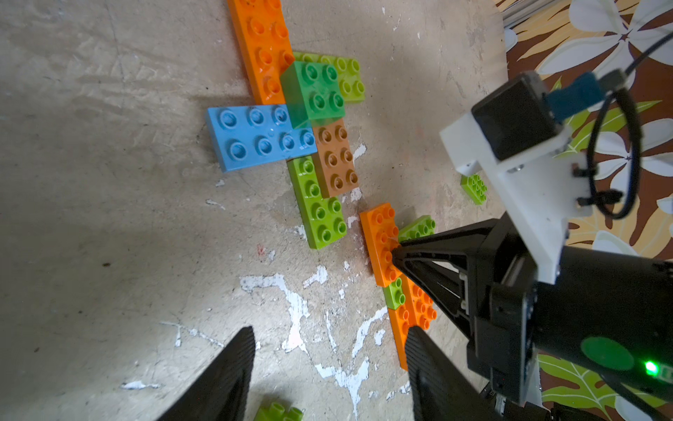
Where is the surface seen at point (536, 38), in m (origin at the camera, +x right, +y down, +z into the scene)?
(0.508, -0.395, 0.589)

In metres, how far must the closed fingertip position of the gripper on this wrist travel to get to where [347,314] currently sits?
0.110

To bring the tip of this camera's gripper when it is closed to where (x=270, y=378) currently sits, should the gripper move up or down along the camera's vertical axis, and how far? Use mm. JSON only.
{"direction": "down", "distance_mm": 55}

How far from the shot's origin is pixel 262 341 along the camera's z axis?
0.153 meters

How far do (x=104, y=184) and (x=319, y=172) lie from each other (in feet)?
0.376

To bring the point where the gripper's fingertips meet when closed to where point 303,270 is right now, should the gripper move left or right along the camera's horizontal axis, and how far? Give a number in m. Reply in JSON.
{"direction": "left", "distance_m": 0.023}

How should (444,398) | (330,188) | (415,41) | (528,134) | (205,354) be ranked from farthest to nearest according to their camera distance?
1. (415,41)
2. (330,188)
3. (205,354)
4. (528,134)
5. (444,398)

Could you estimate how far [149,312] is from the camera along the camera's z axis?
0.385 ft

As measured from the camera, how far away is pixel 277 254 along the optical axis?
16.3 centimetres

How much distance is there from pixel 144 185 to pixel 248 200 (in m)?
0.053

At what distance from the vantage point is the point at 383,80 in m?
0.251

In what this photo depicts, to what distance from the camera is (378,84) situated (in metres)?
0.244

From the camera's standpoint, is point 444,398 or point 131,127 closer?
point 444,398

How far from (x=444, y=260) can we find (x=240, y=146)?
0.144 meters

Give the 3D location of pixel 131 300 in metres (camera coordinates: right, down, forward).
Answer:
(-0.097, 0.042, 0.113)

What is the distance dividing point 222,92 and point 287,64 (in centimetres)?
4.4

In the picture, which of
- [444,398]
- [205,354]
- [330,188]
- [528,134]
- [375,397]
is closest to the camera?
[444,398]

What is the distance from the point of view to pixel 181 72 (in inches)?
5.19

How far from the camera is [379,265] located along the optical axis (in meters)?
0.204

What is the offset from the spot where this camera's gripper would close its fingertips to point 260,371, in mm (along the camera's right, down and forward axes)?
(-47, 48, 55)

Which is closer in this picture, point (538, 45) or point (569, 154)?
point (569, 154)

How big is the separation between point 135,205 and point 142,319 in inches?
2.07

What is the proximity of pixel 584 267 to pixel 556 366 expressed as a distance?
68.0cm

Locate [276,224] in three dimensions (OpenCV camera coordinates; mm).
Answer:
(-39, 11, 163)

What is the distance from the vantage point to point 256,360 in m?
0.149

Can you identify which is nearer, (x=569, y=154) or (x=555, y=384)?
(x=569, y=154)

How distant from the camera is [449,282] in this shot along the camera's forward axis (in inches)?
7.24
